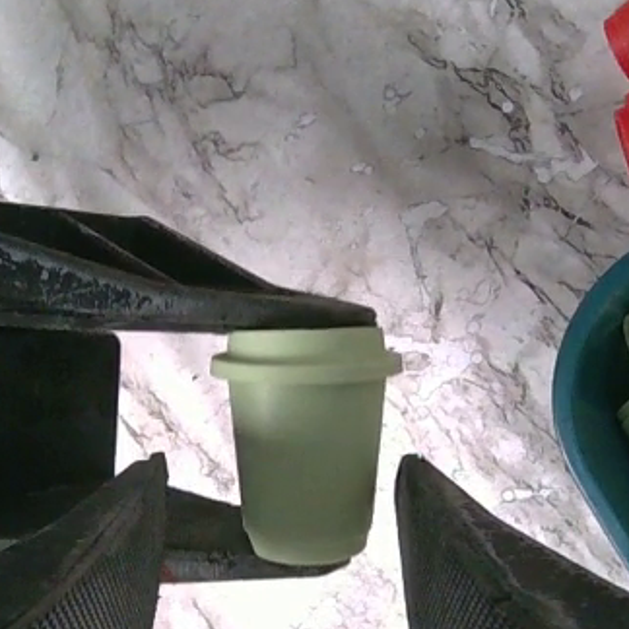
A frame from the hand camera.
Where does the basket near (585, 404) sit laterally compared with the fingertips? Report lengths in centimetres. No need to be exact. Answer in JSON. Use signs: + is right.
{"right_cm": 9}

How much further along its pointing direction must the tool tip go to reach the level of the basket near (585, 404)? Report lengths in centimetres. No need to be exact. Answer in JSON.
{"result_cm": 6}

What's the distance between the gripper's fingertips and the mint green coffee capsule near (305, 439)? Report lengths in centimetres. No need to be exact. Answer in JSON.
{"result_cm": 2}

